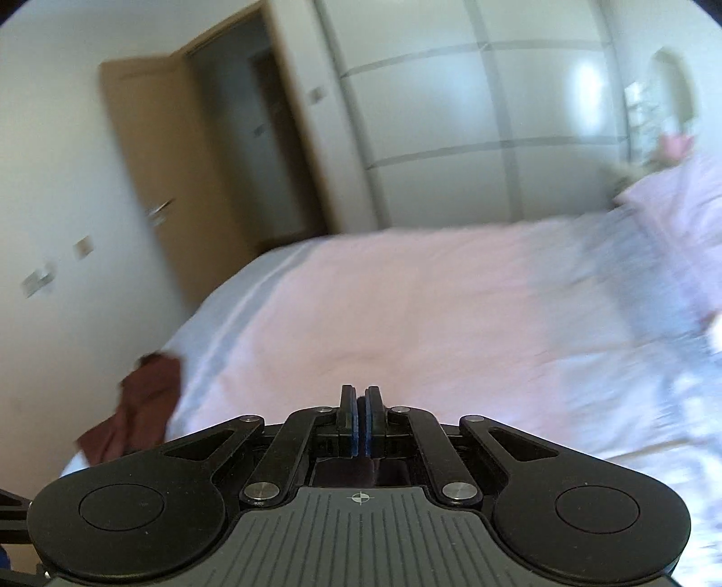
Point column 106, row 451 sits 585mm from the camera.
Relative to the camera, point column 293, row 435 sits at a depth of 81mm.
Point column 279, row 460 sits 69mm from the camera.
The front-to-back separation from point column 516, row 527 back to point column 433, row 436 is 34mm.
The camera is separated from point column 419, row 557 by 43mm.
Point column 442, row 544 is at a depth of 46mm.
